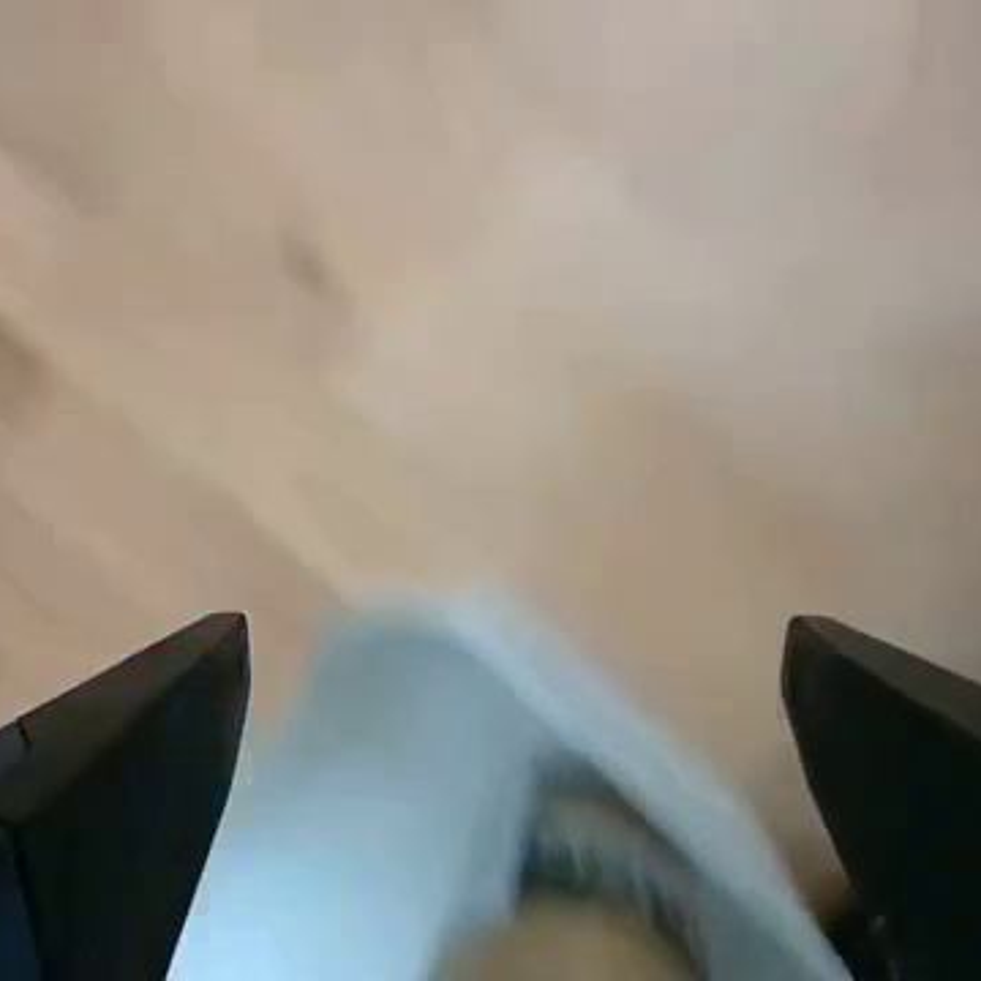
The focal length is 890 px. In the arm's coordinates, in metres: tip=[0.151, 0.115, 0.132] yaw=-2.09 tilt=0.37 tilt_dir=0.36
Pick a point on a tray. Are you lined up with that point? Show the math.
Tray: at (371, 791)
Spot straight below the gripper: (620, 495)
Offset right in the image ~ -0.072 m
Offset up in the image ~ -0.094 m
Image right, in the arm's axes = (cos(yaw), sin(yaw)) = (cos(-2.09), sin(-2.09)) = (-0.496, -0.868)
Image up, in the arm's axes = (-sin(yaw), cos(yaw)) = (0.868, -0.496)
Move = offset right * image right + offset up * image up = -0.072 * (-0.496, -0.868) + (-0.094) * (0.868, -0.496) = (-0.046, 0.109) m
Goal = tip + move = (0.151, 0.115) + (-0.046, 0.109) = (0.105, 0.224) m
Length of the move = sqrt((-0.046)**2 + 0.109**2) = 0.118 m
Lined up (within 0.02 m)? 0.118 >= 0.02, so no
